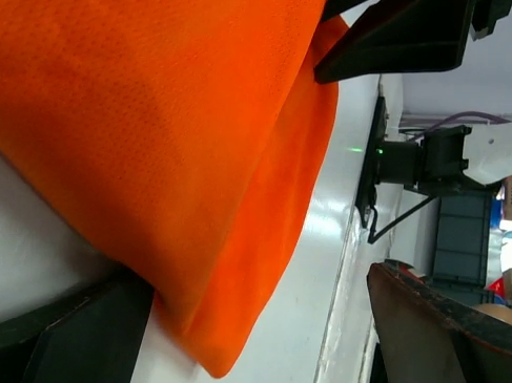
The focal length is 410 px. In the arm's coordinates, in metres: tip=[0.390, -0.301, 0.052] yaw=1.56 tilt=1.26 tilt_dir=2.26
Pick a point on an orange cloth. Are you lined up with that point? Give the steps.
Orange cloth: pixel (148, 93)
Spot straight below the gripper: (169, 255)
Gap right in the picture ≈ -0.051 m
Gap up in the picture ≈ 0.057 m
Picture right, in the arm's axes = (cos(yaw), sin(yaw)) = (cos(1.56), sin(1.56)) = (0.011, 1.000)
Picture up, in the arm's axes = (-sin(yaw), cos(yaw)) = (-1.000, 0.011)
Move = gap right * picture right + gap up * picture up = -0.051 * (0.011, 1.000) + 0.057 * (-1.000, 0.011) = (-0.058, -0.050) m
Target = tip + move = (0.390, -0.301) + (-0.058, -0.050) = (0.332, -0.351) m
Distance to move = sqrt((-0.058)^2 + (-0.050)^2) = 0.077 m
Lined up (within 0.02 m)? 0.077 >= 0.02, so no
